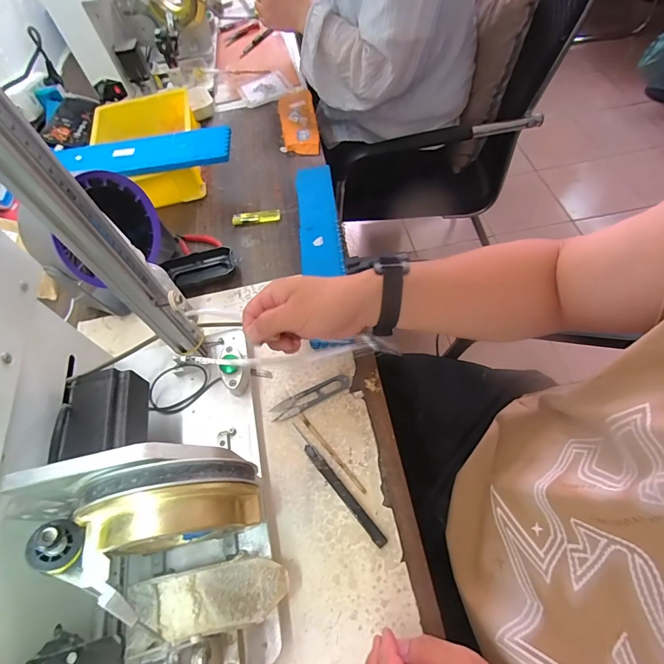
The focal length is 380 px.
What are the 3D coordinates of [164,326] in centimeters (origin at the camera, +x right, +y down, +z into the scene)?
(-17.6, -0.5, 39.2)

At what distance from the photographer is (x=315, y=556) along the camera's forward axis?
14.98 inches

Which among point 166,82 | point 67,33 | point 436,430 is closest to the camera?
point 436,430

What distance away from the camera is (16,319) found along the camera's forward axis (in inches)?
12.06

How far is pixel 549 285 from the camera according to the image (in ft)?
1.249

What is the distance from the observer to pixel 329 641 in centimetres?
34.7

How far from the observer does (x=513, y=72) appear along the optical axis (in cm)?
80.5

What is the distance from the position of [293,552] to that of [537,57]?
975 millimetres

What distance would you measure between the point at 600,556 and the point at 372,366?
283 mm

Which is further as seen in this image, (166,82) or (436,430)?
(166,82)

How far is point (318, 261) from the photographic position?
558 millimetres

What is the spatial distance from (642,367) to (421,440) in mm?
313

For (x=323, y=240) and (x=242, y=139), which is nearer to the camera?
(x=323, y=240)

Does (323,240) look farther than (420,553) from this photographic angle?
Yes

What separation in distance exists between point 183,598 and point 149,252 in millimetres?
424

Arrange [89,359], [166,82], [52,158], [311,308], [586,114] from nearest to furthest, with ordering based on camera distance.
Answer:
[52,158], [311,308], [89,359], [166,82], [586,114]

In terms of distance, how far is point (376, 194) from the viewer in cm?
92.5

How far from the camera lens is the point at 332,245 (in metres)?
0.566

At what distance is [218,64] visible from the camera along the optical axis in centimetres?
82.6

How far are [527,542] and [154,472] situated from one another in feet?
0.981

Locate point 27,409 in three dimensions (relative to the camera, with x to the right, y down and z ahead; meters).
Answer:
(-0.283, 0.072, 0.347)

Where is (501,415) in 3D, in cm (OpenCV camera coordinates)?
(21.0, 10.4, 46.8)

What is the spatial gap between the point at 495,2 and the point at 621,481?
86.8cm
